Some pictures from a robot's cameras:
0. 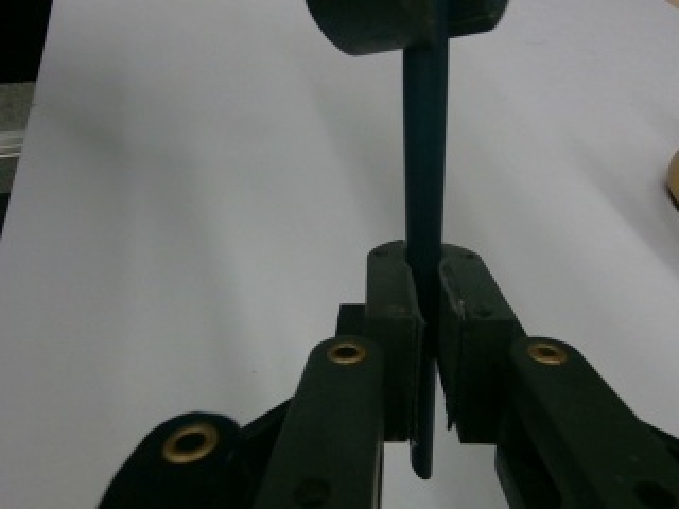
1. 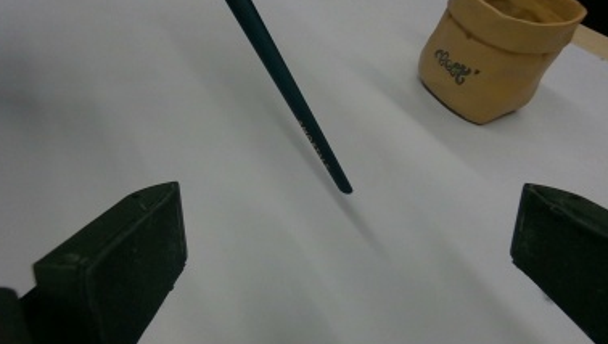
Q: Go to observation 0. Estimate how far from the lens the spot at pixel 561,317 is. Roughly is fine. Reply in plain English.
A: Looks like 18 cm.
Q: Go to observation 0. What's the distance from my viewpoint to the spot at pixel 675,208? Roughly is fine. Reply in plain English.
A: That's 22 cm.
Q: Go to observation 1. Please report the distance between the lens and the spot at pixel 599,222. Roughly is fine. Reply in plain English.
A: 7 cm, roughly.
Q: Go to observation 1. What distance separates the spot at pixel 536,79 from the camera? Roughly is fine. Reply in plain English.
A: Roughly 22 cm from the viewpoint.
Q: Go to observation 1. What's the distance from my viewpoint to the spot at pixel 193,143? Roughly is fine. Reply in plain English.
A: About 23 cm.
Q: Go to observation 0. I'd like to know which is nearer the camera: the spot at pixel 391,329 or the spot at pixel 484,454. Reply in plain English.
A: Going with the spot at pixel 391,329.
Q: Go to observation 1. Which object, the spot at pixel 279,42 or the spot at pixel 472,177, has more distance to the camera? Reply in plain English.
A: The spot at pixel 279,42 is further.
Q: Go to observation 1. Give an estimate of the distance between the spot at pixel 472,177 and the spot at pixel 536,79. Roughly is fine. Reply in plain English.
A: Just about 8 cm.
